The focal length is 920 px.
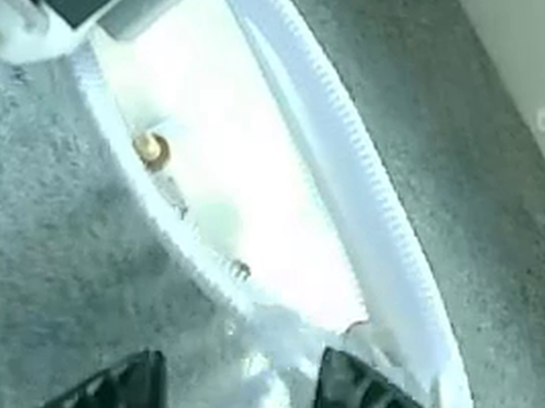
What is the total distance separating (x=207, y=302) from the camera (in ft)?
1.160

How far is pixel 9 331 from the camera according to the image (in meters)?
0.302

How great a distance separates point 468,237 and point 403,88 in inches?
3.65

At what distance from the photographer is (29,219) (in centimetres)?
33.0

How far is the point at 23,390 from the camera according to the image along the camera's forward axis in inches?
11.59

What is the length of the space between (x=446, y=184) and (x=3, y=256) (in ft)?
0.812

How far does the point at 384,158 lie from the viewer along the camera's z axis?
464mm

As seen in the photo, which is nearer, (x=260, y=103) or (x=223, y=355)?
(x=223, y=355)

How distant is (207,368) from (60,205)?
0.268ft

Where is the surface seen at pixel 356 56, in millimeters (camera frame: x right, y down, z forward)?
(45, -80, 497)

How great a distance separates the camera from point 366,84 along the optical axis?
489 mm

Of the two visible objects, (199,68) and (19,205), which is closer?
(19,205)

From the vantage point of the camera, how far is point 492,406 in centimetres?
41.1

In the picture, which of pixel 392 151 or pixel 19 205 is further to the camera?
pixel 392 151

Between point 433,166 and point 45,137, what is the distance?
215mm

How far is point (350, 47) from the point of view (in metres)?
0.498

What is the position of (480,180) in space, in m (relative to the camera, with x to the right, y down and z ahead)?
(0.111, -0.013, 0.498)
